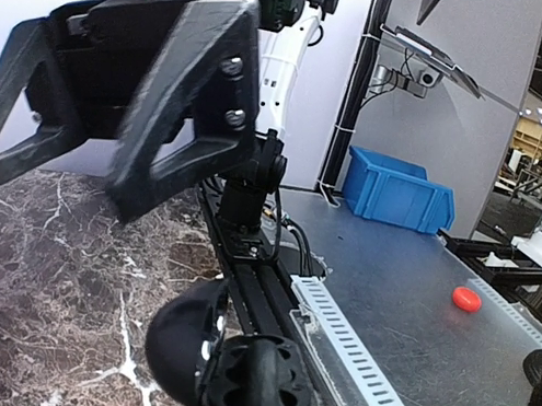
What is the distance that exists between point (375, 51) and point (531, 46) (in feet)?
3.03

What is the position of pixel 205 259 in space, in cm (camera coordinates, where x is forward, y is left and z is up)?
(45.5, 8.1, -7.0)

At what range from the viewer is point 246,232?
20.64 inches

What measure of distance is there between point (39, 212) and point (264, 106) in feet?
1.08

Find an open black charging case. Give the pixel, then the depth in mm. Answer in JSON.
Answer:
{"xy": [258, 386], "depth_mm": 67}

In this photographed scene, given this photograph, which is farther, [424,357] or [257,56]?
[424,357]

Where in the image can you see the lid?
(182,332)

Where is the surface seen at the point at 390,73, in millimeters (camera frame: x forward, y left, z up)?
(748, -257, 276)

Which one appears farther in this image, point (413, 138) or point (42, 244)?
point (413, 138)

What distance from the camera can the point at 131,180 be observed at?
3.45 inches

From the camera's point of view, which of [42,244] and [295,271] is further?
[295,271]

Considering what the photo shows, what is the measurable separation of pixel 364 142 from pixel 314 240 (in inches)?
20.20

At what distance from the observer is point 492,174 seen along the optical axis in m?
1.28

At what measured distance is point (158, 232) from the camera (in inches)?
18.94

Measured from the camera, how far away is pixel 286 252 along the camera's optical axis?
1.743 feet

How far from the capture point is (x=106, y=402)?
22.9 centimetres

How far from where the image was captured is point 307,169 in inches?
31.85

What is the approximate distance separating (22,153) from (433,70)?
2.948 ft

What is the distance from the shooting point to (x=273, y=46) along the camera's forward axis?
1.499 ft
